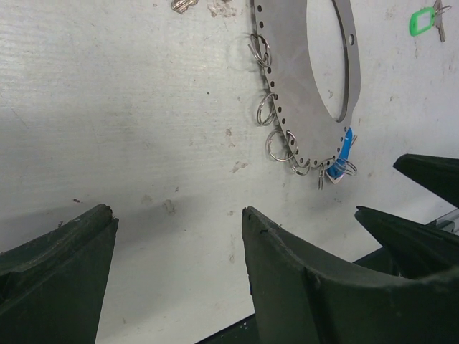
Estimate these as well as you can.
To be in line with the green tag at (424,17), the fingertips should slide 0.253 m to the right.
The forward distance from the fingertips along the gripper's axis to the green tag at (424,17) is 0.257 m.
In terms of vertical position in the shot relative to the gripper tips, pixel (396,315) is further down.
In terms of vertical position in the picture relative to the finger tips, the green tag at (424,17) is further up.
